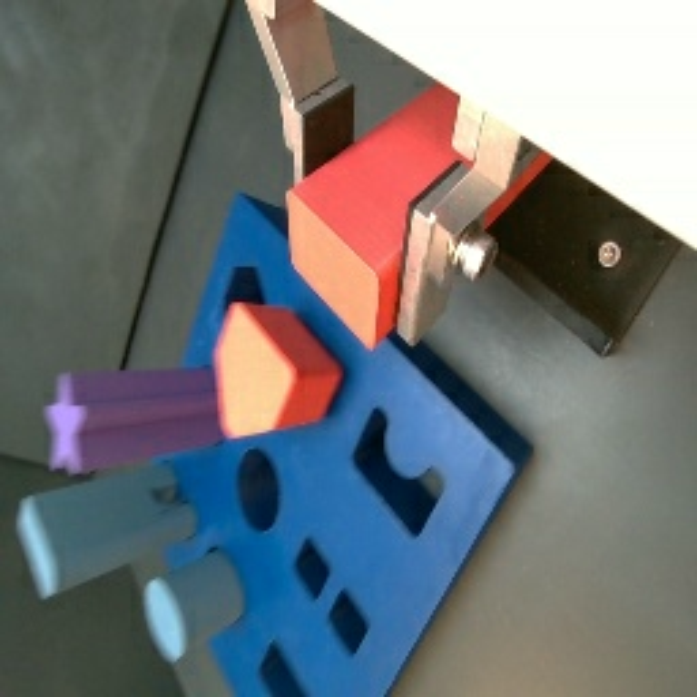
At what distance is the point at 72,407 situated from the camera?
0.775 feet

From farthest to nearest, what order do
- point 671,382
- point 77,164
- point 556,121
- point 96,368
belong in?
point 96,368, point 77,164, point 671,382, point 556,121

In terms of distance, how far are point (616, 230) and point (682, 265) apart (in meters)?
0.031

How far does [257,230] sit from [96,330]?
267 mm

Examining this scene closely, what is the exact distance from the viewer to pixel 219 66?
39.1cm

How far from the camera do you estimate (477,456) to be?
0.209m

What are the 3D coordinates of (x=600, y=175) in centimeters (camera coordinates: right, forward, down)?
(4.2, 6.8, -2.1)

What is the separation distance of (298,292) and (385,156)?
136mm

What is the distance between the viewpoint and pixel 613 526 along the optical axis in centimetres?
21.7

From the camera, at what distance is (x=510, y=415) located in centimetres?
24.7

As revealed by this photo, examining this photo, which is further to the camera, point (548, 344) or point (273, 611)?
point (273, 611)

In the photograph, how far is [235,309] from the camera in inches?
9.14

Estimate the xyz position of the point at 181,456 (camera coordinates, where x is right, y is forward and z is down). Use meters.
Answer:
(-0.129, 0.343, 0.063)

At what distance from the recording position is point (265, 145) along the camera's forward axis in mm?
358

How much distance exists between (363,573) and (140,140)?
0.356m

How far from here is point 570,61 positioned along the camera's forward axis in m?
0.064

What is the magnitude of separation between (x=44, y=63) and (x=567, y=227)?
16.88 inches

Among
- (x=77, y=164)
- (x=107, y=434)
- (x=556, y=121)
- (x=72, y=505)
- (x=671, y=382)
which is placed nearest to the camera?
(x=556, y=121)

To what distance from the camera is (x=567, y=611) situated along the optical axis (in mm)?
229

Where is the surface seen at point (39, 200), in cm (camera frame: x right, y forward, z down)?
(-28.9, 40.5, -10.9)

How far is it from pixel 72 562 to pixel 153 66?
31.6 centimetres

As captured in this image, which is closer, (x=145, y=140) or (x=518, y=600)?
(x=518, y=600)
